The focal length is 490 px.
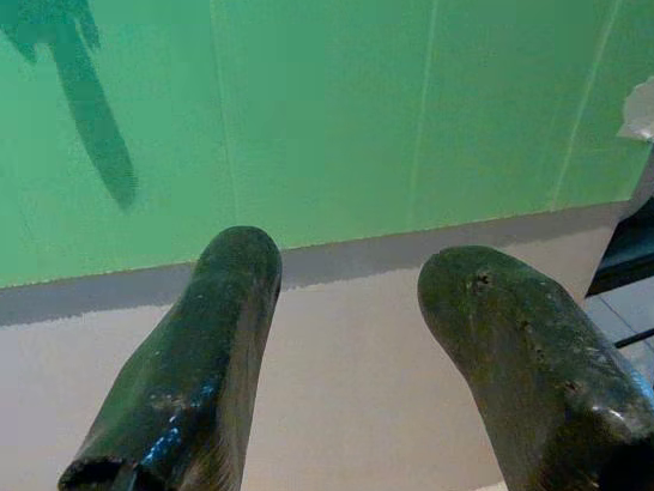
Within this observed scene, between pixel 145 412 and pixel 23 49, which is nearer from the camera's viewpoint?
pixel 145 412

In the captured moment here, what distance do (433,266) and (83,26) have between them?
0.211 m

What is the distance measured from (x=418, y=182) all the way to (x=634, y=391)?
0.267 m

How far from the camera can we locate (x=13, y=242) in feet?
0.905

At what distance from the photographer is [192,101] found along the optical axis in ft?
0.823

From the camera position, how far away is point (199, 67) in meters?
0.242

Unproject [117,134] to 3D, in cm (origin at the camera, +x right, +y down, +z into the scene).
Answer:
(-11.1, -5.9, 25.2)

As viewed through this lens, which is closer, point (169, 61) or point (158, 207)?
point (169, 61)

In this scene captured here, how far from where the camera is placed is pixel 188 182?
0.913 feet

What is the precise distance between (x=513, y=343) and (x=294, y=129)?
22.4 cm

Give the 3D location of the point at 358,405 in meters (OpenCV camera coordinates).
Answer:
(0.032, 0.157, 0.480)

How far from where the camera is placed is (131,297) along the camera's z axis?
0.331 metres

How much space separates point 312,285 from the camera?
36.6 cm

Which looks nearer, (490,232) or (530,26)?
(530,26)

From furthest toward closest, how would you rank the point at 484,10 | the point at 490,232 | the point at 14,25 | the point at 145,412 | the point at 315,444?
the point at 315,444
the point at 490,232
the point at 484,10
the point at 14,25
the point at 145,412

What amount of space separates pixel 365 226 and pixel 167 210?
130mm

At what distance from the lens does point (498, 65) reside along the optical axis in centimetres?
28.0

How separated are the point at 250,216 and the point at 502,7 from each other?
0.616 feet

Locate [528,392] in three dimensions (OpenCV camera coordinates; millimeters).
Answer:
(27, 20, 66)

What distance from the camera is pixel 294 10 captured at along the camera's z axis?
0.236 m

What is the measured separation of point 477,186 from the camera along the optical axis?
1.087ft

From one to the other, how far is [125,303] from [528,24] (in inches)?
12.25

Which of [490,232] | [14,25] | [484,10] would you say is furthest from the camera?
[490,232]
